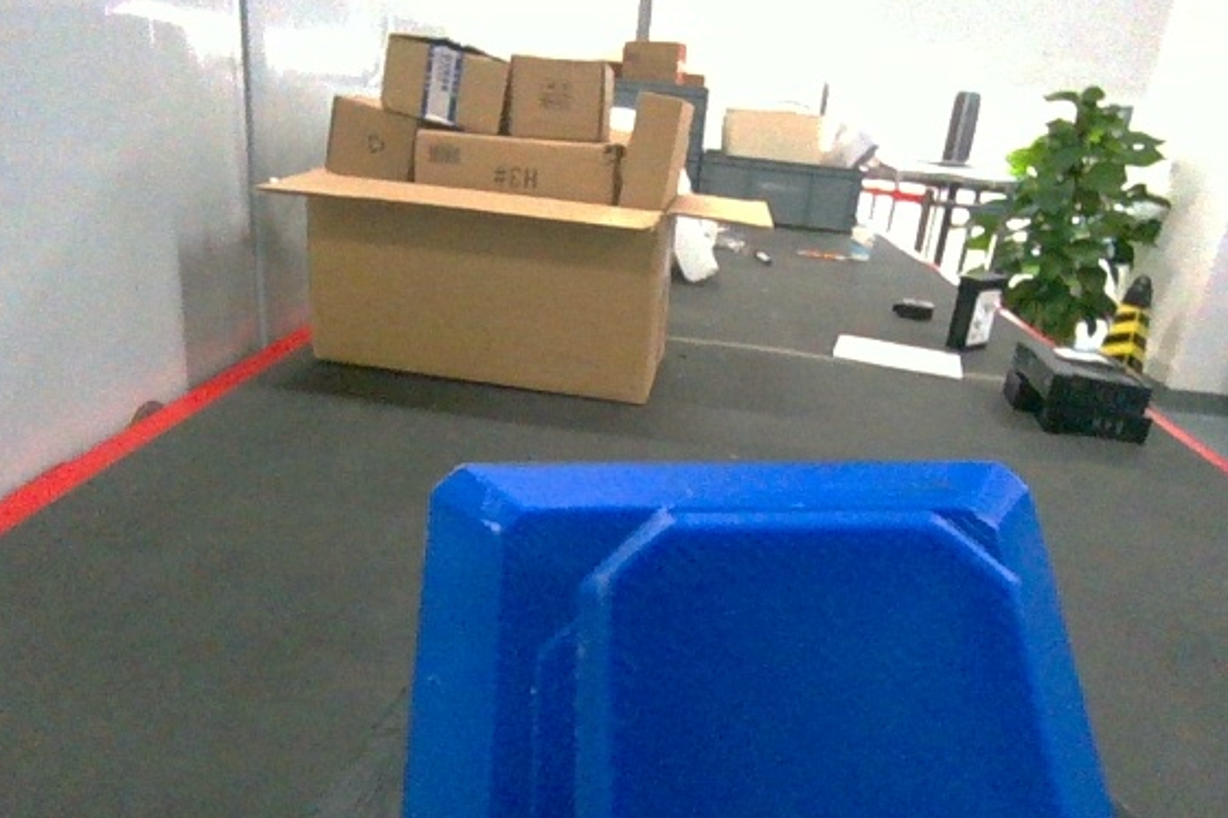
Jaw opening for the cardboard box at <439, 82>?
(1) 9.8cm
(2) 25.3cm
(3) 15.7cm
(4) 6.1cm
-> (1)
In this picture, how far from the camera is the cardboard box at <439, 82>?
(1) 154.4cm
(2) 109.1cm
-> (2)
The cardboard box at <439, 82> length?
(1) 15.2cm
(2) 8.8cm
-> (1)
